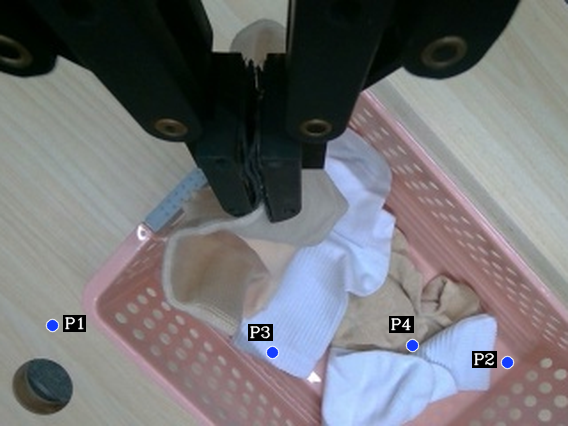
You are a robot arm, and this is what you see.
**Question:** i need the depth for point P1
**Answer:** ~32.2cm

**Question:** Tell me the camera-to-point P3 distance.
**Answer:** ~30.6cm

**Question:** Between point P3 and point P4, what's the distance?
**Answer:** ~11.3cm

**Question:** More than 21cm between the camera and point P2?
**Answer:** yes

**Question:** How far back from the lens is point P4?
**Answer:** ~30.8cm

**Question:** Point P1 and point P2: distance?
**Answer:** ~37.9cm

